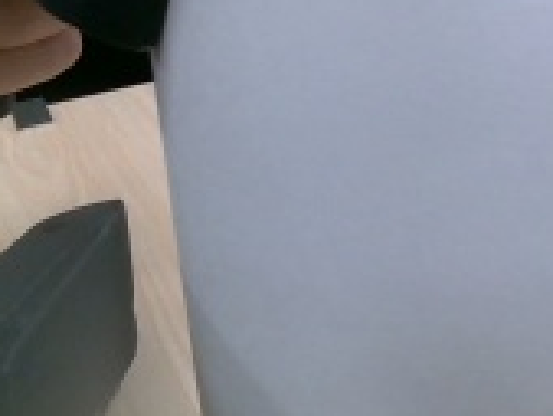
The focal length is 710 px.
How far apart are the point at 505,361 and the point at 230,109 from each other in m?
0.039

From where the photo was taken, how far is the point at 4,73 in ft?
0.598

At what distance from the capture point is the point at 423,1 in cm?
6.7

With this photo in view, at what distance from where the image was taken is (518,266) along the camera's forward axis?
7.3 cm

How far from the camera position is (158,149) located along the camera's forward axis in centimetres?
39.5

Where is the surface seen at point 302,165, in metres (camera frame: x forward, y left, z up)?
(0.073, -0.003, 0.004)

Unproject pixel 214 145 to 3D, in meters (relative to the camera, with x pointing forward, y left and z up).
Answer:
(0.076, 0.006, 0.007)

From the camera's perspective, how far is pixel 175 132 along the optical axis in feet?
0.260

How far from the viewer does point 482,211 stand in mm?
72

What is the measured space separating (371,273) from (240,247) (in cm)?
1.4

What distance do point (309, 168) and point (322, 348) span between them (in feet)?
0.063

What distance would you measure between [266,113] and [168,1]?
0.051 ft

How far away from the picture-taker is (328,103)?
0.070 m

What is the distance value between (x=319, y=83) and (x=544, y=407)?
0.043 metres

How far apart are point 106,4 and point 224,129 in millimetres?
18

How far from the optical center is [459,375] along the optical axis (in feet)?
0.244

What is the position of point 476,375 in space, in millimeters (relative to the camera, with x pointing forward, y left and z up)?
(74, -21, -18)

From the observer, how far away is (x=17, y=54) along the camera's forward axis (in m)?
0.182
